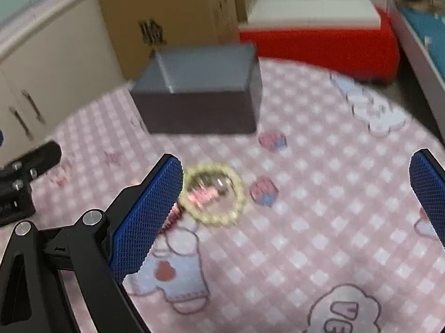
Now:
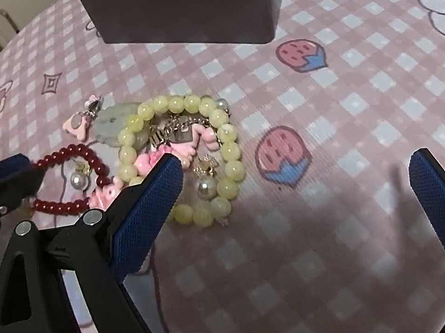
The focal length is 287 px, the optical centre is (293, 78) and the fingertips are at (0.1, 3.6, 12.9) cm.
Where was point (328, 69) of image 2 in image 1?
[287, 147]
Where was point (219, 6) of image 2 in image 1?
[225, 116]
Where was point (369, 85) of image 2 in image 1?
[309, 153]
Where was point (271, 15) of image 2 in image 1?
[255, 117]
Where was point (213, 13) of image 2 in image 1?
[222, 119]
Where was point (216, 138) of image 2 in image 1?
[230, 184]
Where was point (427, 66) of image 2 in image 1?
[345, 140]
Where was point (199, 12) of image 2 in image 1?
[214, 119]
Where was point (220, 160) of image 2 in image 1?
[232, 195]
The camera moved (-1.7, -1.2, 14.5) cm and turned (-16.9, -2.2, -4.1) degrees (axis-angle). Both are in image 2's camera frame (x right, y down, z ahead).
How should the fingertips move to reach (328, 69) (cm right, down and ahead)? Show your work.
Same point in image 1: (287, 147)
Lens distortion: small
With the camera's turn undone = (287, 147) rotated by (16.9, 2.2, 4.1) degrees = (296, 61)
Disparity in x = 296 - 328 = -32 px
Pixels from centre = 296 - 293 = 3 px
Depth = (focal length * move right - pixels from centre * move ahead) / disparity = (287 * (-1.7) - 3 * 14.5) / (-32) = (-487.9 - 43.5) / (-32) = -531.4 / (-32) = 16.6 cm
Right of the camera = (x - centre x) * depth / focal length = (328 - 293) * 16.6 / 287 = 2.0 cm
Down from the camera = (y - centre y) * depth / focal length = (69 - 78) * 16.6 / 287 = -0.5 cm
Offset = (right, down, depth) - fingertips = (2.0, -0.5, 16.6) - (0.1, 3.6, 12.9) = (1.9, -4.1, 3.7) cm
Between the fingers? no
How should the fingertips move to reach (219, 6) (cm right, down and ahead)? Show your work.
Same point in image 1: (225, 116)
Lens distortion: too large to triangulate
Estimated depth: about 16.4 cm
Right of the camera: about -4.4 cm
Down from the camera: about -4.4 cm
Offset = (right, down, depth) - fingertips = (-4.4, -4.4, 16.4) - (0.1, 3.6, 12.9) = (-4.5, -8.0, 3.5) cm
Between the fingers? no
